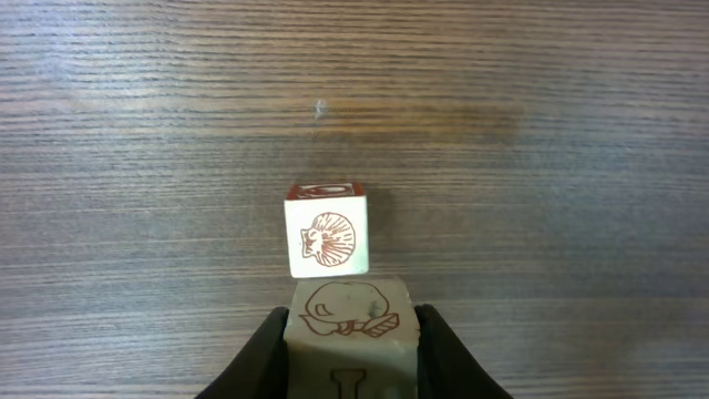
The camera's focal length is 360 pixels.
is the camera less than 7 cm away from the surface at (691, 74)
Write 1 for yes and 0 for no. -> 0
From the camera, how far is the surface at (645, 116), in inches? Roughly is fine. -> About 6 in.
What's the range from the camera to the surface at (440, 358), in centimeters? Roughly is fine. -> Its depth is about 7 cm.
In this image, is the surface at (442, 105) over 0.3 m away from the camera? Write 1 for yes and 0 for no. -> 0
